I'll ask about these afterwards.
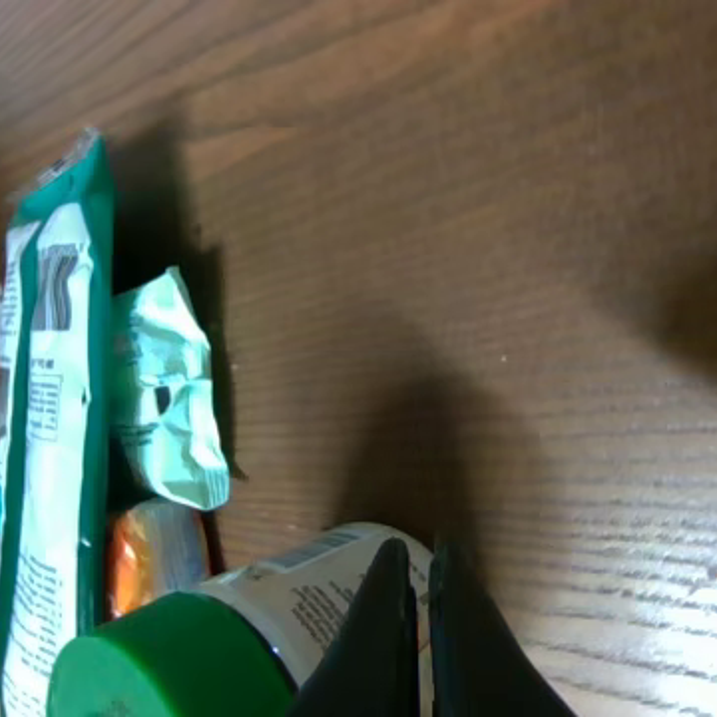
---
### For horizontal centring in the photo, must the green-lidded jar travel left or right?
Right.

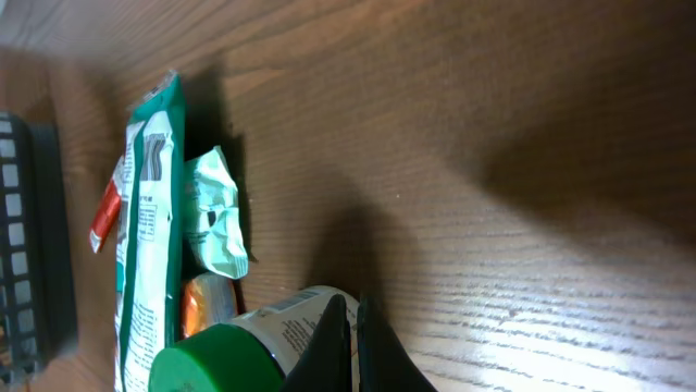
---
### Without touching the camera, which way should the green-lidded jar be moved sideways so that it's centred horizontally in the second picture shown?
Right.

